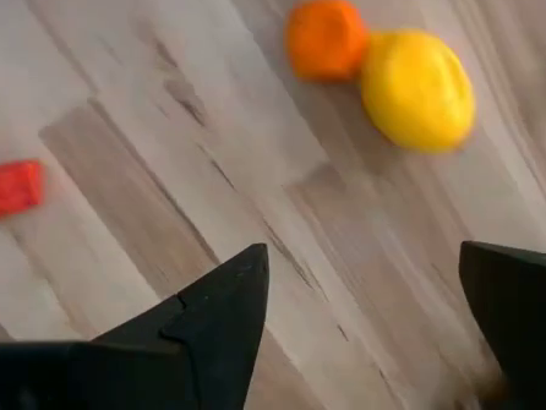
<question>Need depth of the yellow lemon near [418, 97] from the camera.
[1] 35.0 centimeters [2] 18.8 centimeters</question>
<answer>2</answer>
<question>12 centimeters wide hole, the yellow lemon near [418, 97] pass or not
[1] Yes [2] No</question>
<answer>1</answer>
